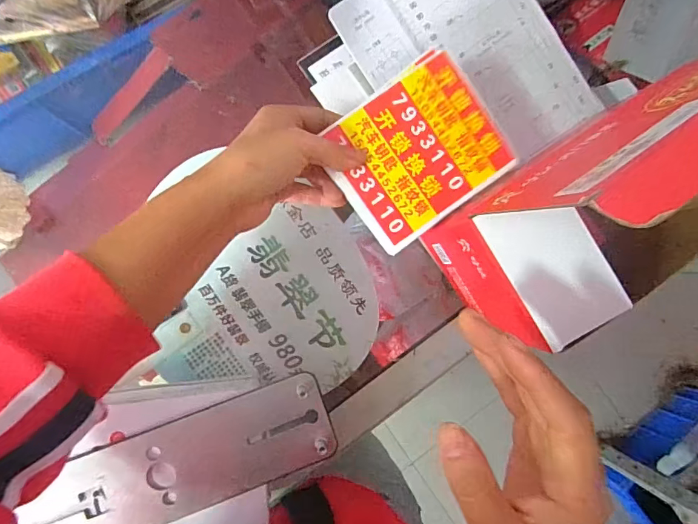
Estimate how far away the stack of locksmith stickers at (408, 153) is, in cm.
32.4
